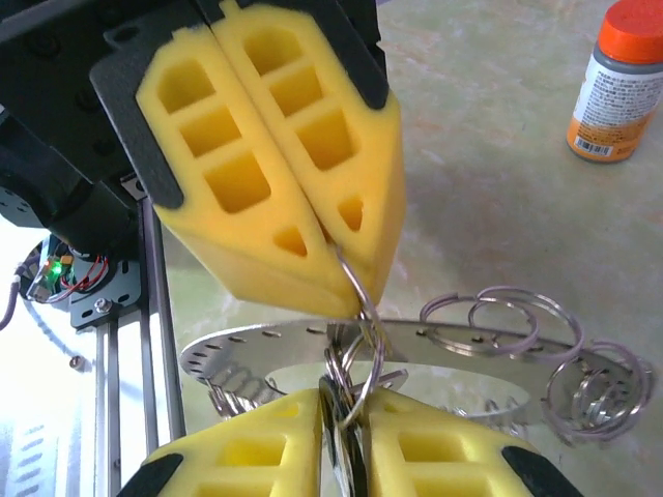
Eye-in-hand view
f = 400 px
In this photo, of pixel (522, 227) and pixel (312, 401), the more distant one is pixel (522, 227).
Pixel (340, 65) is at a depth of 0.079 meters.
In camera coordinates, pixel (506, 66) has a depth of 0.422 meters.
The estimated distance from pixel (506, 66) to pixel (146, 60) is 0.435 meters.
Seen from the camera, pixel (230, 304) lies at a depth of 0.334 meters.
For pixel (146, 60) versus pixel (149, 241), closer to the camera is pixel (146, 60).
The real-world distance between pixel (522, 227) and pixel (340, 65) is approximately 0.278 meters.
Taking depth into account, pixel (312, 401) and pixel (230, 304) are 0.265 meters apart.
